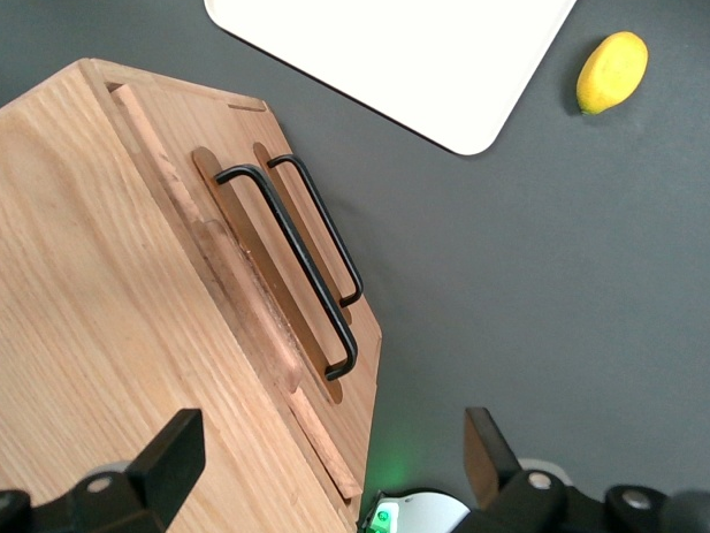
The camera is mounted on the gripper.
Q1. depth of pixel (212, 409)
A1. 0.278 meters

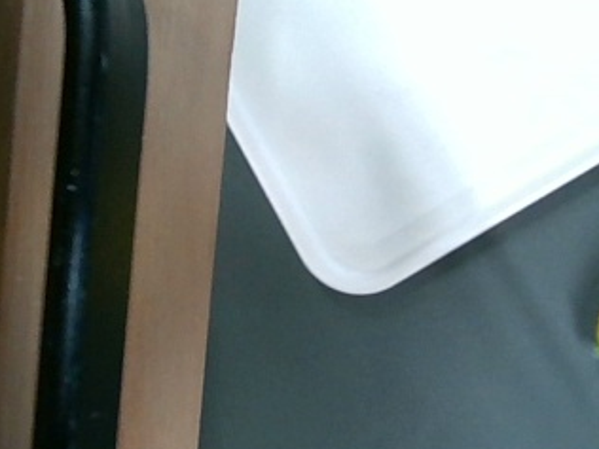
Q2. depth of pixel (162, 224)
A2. 0.182 meters

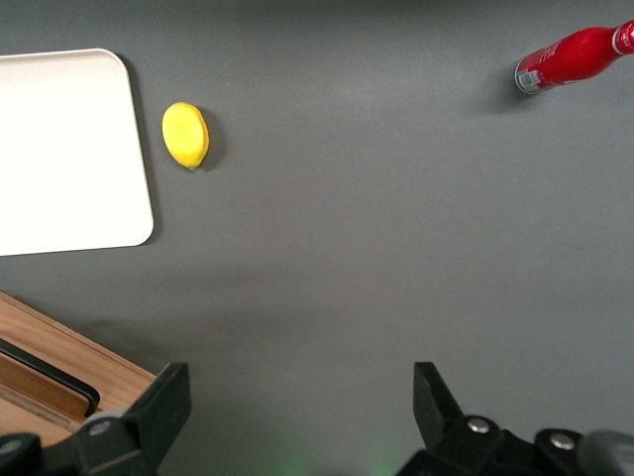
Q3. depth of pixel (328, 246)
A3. 0.571 meters

